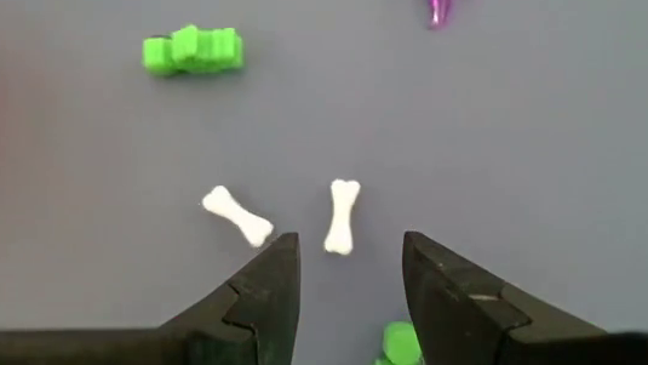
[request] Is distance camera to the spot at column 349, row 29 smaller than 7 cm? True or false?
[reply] False
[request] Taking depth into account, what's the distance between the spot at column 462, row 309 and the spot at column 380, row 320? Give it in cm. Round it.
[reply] Approx. 6 cm
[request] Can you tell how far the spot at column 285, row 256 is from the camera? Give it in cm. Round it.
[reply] Approx. 9 cm
